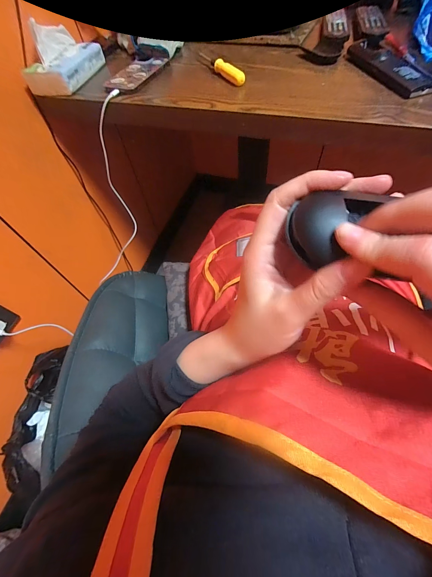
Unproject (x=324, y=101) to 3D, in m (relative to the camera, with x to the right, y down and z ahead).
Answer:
(0.169, -0.292, 0.395)

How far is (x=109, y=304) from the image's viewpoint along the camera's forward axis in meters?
0.432

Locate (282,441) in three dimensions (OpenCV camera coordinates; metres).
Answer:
(0.033, 0.076, 0.125)

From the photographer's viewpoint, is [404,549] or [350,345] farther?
[350,345]

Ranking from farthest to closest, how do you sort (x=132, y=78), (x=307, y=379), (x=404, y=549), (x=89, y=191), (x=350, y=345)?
(x=89, y=191), (x=132, y=78), (x=350, y=345), (x=307, y=379), (x=404, y=549)

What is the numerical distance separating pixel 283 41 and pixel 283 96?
198mm

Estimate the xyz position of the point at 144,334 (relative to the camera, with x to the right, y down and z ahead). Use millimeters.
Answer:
(-126, 81, 447)

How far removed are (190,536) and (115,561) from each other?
3.9cm

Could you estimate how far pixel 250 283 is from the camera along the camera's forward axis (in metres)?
0.158

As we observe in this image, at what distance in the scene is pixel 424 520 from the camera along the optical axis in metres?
0.100

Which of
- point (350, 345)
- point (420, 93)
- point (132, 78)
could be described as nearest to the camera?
point (350, 345)

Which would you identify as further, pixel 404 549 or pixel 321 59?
pixel 321 59

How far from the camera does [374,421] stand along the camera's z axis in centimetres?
14.3

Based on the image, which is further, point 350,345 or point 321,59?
point 321,59

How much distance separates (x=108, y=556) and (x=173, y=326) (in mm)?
363

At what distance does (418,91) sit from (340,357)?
44.9 centimetres

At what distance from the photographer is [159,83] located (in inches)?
18.79

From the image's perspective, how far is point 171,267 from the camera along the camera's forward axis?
56.8cm

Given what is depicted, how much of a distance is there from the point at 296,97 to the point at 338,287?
42.3 centimetres

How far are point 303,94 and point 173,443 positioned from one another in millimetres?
512

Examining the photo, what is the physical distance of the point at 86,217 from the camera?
696 mm

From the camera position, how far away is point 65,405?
1.004 ft

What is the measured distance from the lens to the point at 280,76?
45.0 centimetres
